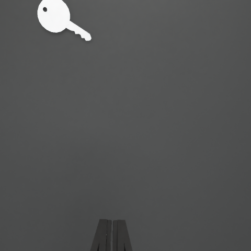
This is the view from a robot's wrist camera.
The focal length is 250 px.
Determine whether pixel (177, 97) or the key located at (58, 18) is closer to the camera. key located at (58, 18)
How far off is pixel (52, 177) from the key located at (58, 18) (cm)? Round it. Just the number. 18
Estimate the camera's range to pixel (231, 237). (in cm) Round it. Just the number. 34
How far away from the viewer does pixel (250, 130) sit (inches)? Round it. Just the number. 10
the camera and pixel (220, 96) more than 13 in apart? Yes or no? No.
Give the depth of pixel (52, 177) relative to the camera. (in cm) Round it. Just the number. 30
